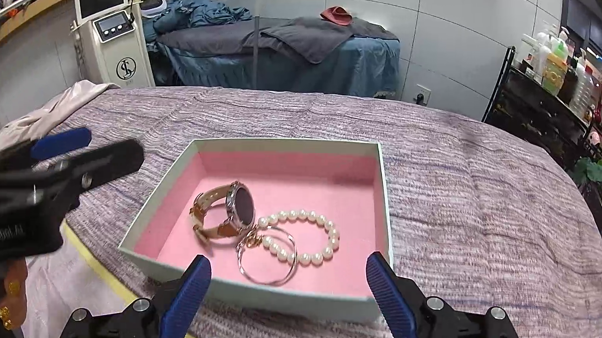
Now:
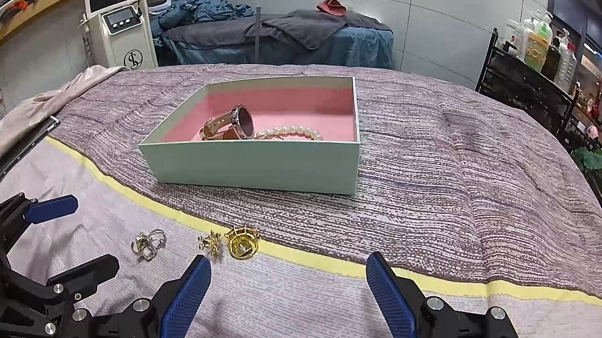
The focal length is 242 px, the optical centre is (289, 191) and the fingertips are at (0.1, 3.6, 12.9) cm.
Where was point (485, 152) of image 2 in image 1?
[513, 234]
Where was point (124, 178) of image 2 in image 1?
[110, 263]
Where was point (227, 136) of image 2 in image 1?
[222, 232]
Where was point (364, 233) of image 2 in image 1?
out of view
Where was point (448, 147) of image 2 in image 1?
[478, 235]
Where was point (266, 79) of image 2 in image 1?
[270, 141]
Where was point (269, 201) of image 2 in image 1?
[278, 327]
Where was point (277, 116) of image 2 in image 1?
[283, 185]
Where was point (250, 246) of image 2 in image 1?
out of view
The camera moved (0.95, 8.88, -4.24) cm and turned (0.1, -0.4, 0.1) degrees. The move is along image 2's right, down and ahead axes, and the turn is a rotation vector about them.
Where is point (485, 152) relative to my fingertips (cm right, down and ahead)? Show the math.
Same point in image 1: (513, 234)
Lens distortion: too large to triangulate
Estimated depth ≈ 20.7 cm
Right of the camera ≈ 22.4 cm
Down from the camera ≈ -4.5 cm
Offset = (right, down, depth) - fingertips = (22.4, -4.5, 20.7) - (0.1, 3.6, 12.9) = (22.3, -8.1, 7.8) cm
If I closed now, would that point be between the fingertips? no
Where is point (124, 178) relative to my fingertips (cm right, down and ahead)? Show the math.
Same point in image 1: (110, 263)
Lens distortion: too large to triangulate
Estimated depth ≈ 23.1 cm
Right of the camera ≈ -19.0 cm
Down from the camera ≈ -1.5 cm
Offset = (right, down, depth) - fingertips = (-19.0, -1.5, 23.1) - (0.1, 3.6, 12.9) = (-19.1, -5.1, 10.2) cm
If I closed now, would that point be between the fingertips? no
